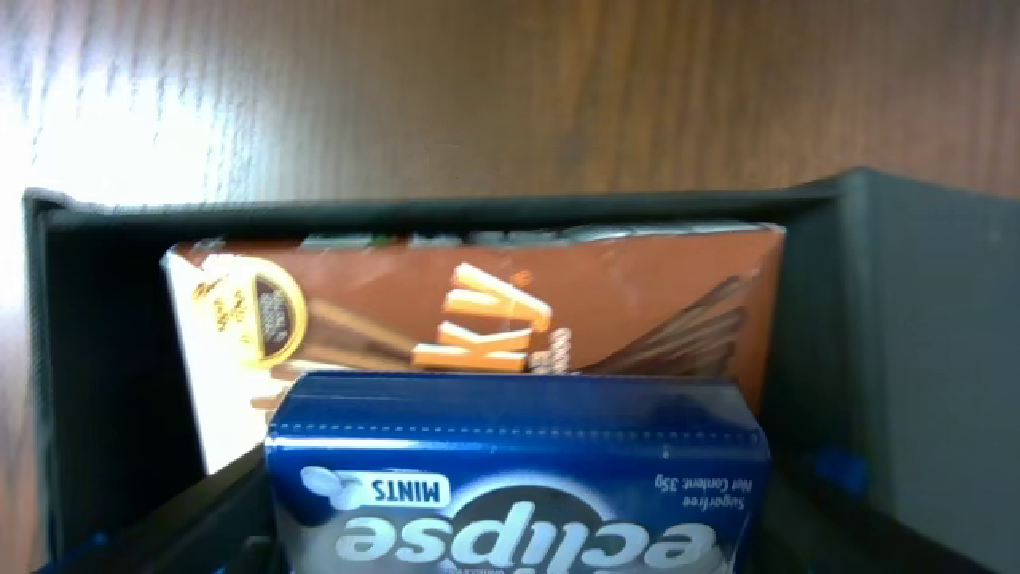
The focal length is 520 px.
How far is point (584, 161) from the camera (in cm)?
20.0
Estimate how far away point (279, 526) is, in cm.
8.0
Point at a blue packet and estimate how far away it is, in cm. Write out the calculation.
Position in the image: (448, 472)
Edges: (270, 472), (767, 472)
Span in pixels = 767 - 270 = 497 px
Actual span ~ 7.3 cm
Depth = focal length * actual span / span in pixels = 520 * 7.3 / 497 = 7.6 cm
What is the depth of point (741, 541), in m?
0.080
